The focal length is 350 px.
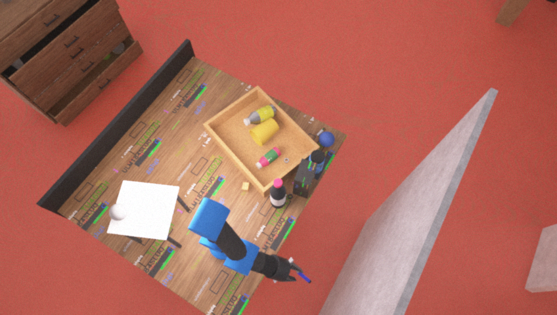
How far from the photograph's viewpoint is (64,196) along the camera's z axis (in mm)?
1417

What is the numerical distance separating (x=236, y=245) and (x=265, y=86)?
1.942 m

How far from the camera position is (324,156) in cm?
138.8

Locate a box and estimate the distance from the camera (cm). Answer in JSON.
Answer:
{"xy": [304, 178], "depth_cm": 130.3}

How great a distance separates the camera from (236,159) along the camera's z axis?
143.1 cm

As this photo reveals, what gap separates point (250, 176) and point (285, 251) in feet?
3.331

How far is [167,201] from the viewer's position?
1192 mm

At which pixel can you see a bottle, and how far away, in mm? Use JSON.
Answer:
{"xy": [278, 194], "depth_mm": 1281}

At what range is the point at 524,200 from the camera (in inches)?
94.21

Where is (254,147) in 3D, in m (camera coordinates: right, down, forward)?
(-0.104, -0.044, 1.532)

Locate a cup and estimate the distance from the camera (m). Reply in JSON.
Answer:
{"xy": [264, 131], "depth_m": 1.473}

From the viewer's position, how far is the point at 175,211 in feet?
4.658

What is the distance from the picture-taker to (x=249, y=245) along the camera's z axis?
1.051 m

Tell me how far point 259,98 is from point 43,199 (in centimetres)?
95.2

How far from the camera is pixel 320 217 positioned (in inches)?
92.35

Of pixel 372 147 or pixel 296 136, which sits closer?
pixel 296 136

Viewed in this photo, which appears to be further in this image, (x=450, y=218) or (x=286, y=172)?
(x=450, y=218)

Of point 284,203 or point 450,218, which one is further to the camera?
point 450,218

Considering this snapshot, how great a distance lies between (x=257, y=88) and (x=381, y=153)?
4.269 ft

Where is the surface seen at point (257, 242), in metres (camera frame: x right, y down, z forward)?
(-0.080, 0.329, 1.370)
